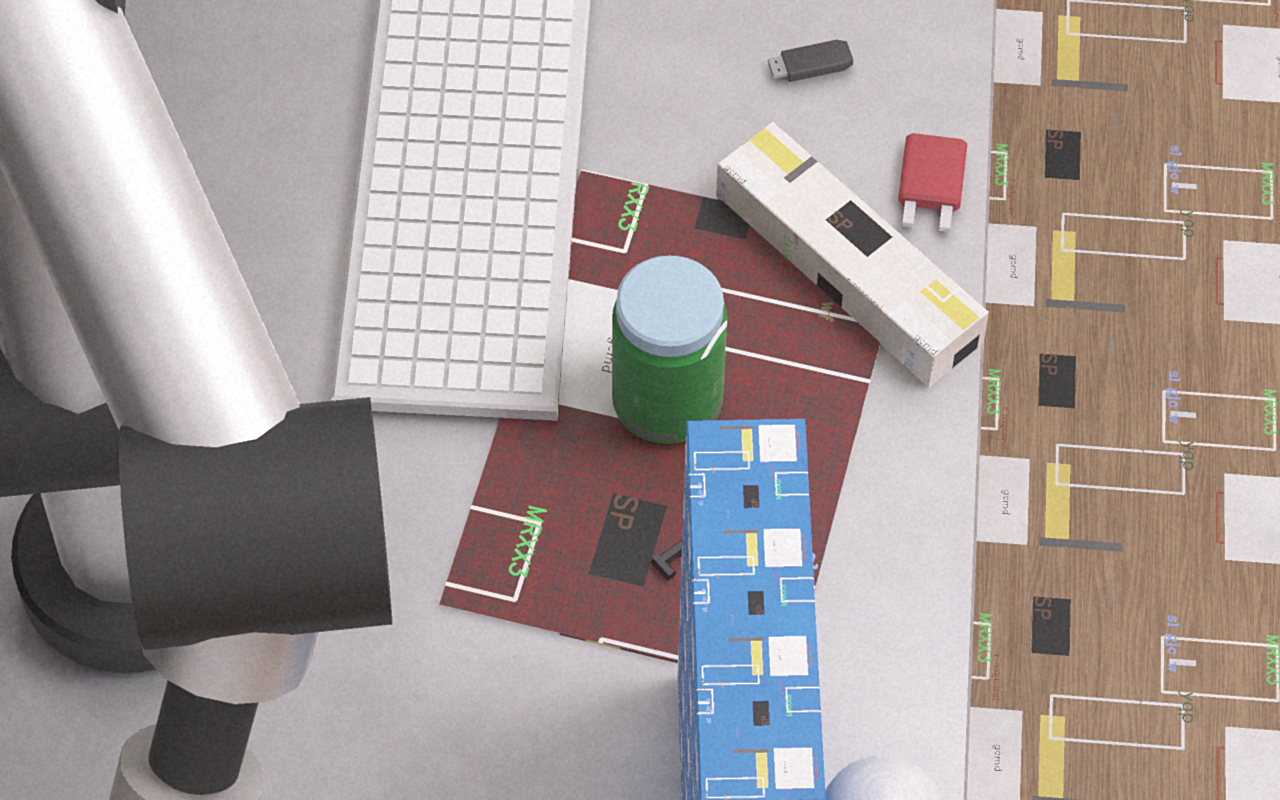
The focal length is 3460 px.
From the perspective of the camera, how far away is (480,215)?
2.043 m

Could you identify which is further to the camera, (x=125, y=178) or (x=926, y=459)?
(x=926, y=459)

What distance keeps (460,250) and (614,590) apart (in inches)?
9.29

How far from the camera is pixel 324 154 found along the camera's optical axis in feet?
6.851

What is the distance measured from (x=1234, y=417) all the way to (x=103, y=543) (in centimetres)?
136.4

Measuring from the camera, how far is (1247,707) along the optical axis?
2807 millimetres

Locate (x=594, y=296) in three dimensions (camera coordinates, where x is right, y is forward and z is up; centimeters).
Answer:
(-2.7, 203.5, 6.1)

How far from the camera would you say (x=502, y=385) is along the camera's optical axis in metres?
1.984

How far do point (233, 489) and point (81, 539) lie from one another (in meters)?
0.406

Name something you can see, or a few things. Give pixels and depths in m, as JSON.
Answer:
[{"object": "plug", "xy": [811, 60], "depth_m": 2.115}, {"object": "jar", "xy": [668, 348], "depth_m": 1.893}]

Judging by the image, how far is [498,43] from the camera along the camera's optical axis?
6.925 ft

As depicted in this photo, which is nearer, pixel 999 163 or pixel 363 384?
pixel 363 384

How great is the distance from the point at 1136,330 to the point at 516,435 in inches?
44.21

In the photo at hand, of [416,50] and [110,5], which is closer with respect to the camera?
[110,5]

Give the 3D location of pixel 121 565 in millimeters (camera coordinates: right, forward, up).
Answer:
(-278, 1856, -89)

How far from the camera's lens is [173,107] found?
6.906 feet

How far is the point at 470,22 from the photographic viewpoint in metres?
2.115

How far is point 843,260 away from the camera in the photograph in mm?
2009
